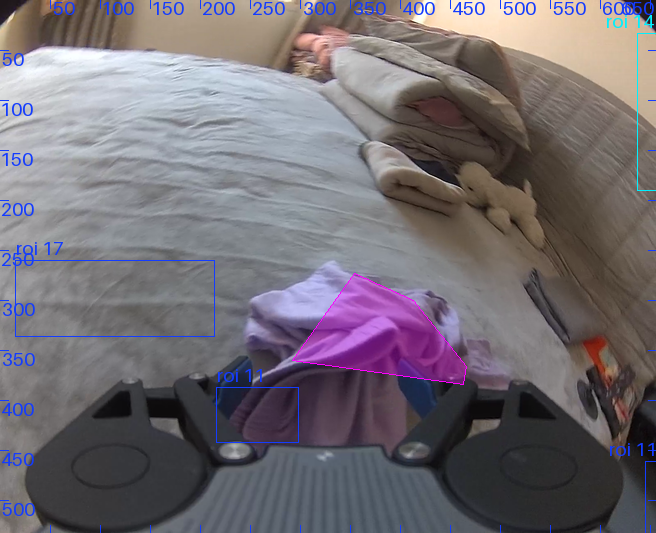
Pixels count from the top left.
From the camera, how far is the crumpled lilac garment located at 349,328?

about 189 mm

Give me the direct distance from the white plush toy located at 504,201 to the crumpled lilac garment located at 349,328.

about 701 mm

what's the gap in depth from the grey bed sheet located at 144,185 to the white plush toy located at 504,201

about 382 mm

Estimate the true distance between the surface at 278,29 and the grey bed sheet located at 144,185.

about 2199 mm

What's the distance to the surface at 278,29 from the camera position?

about 1601 mm

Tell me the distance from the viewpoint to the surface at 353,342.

about 170 mm

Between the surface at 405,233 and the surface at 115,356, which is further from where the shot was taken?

the surface at 405,233

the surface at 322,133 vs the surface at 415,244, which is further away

the surface at 322,133

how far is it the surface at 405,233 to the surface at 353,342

about 315 mm

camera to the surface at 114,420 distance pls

about 60 mm

